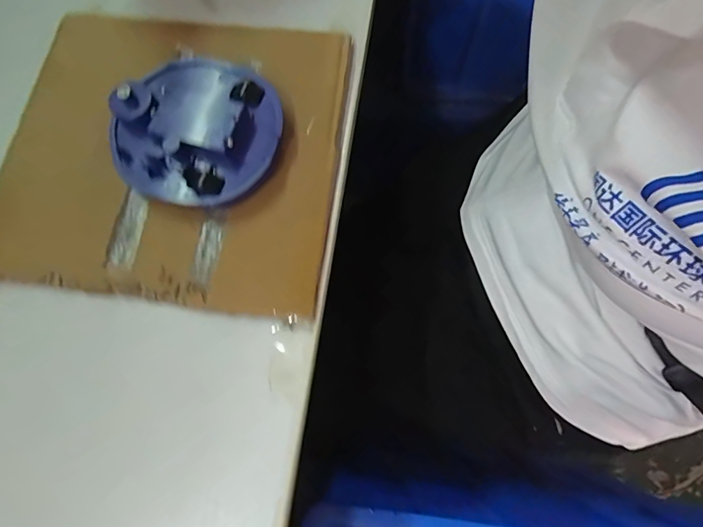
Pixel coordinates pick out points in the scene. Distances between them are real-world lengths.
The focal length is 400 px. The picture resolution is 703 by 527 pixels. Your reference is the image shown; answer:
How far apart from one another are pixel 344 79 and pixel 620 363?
0.27m

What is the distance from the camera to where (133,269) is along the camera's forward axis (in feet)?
0.82

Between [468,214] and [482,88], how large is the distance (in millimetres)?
456

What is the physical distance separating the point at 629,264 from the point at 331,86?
220mm

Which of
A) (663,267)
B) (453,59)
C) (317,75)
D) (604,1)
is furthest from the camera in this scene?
(453,59)

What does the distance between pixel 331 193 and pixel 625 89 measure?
0.17m

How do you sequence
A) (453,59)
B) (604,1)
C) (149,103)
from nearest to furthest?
1. (604,1)
2. (149,103)
3. (453,59)

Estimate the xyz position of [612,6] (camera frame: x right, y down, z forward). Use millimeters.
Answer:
(128, -126, 196)

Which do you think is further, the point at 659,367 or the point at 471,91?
the point at 471,91

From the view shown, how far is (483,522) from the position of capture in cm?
34.3

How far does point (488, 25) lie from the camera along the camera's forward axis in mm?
571

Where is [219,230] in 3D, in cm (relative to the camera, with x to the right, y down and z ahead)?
(-8.6, -2.2, 26.0)

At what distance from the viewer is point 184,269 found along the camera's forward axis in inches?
10.03

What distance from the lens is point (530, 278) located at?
29.1cm

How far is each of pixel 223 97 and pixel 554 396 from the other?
31.7 cm

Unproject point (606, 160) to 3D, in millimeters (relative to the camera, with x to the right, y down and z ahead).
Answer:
(120, -48, 187)

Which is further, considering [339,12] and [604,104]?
[339,12]

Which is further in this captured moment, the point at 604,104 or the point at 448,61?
the point at 448,61

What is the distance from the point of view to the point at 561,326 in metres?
0.28

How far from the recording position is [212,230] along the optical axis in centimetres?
26.1

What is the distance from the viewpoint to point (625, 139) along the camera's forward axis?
0.18 m

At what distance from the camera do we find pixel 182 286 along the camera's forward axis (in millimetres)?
249

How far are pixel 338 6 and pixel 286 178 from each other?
158 millimetres
